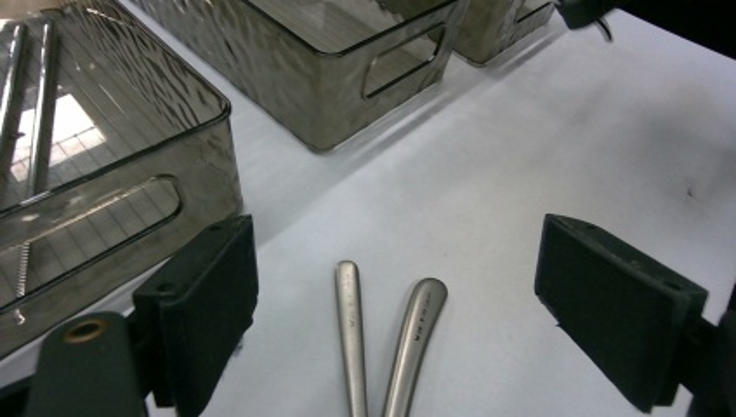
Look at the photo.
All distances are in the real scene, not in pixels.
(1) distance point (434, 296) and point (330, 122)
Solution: 12.1 cm
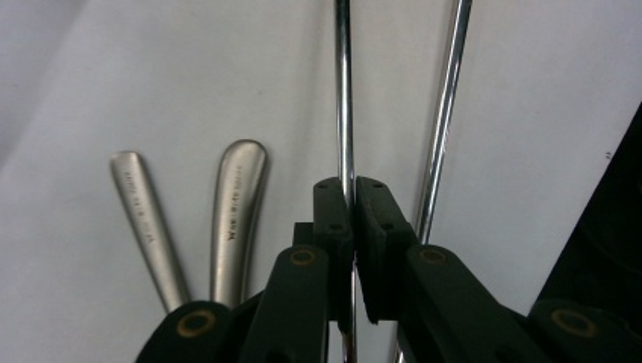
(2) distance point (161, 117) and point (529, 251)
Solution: 16.4 cm
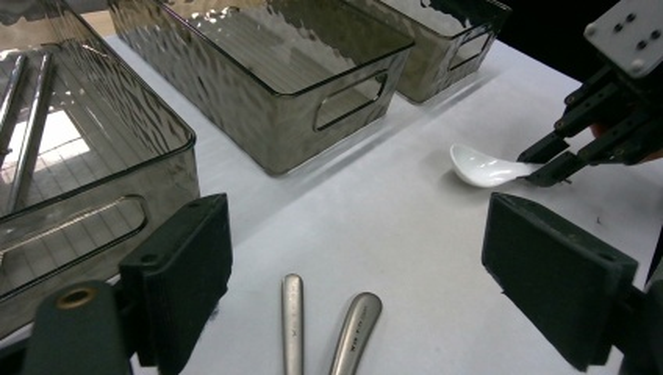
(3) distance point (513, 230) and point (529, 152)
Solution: 26.1 cm
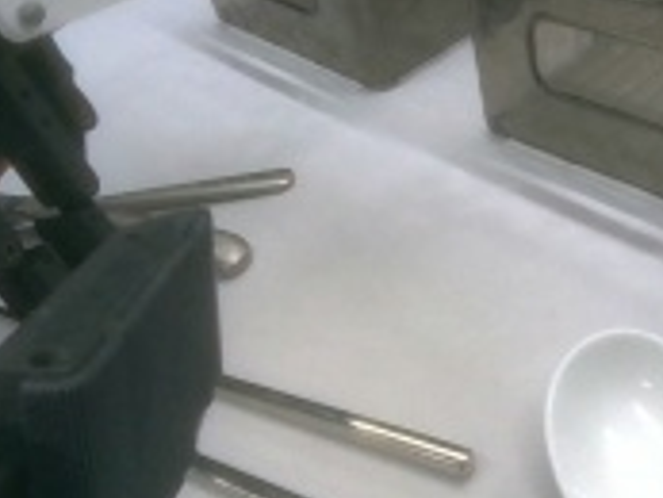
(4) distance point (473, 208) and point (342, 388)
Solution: 8.9 cm
